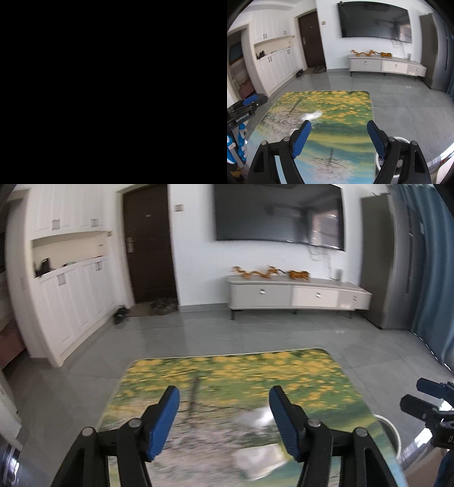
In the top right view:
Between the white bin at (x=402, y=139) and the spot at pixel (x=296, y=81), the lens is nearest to the white bin at (x=402, y=139).
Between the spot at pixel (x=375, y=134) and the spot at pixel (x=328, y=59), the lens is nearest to the spot at pixel (x=375, y=134).
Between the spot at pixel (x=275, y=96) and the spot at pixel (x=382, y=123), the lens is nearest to the spot at pixel (x=382, y=123).
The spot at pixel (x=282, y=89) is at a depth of 6 feet.
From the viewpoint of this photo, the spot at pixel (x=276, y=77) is 6 feet away.
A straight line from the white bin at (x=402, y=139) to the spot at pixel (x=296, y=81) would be 7 feet long.
